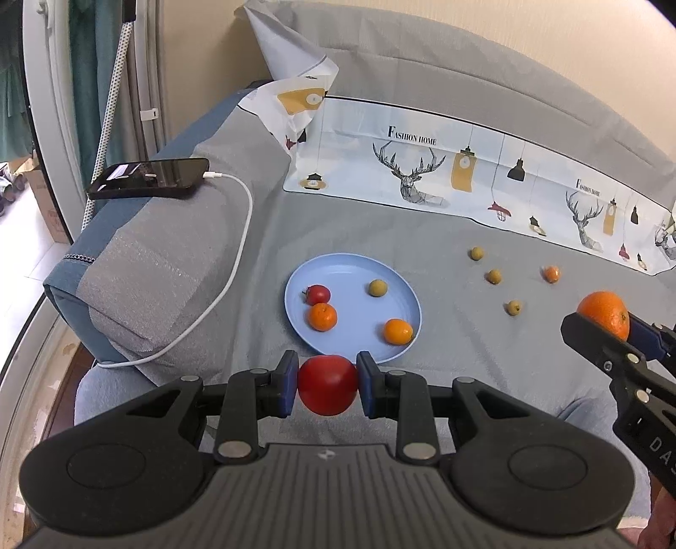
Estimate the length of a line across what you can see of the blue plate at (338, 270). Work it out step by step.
Physical span ≈ 20.0 cm
Edge pixels: (284, 291), (421, 323)
Span in the image = √((421 − 284)² + (323 − 291)²) = 141 px
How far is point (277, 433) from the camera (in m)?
0.328
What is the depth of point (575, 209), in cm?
74.4
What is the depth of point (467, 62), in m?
0.577
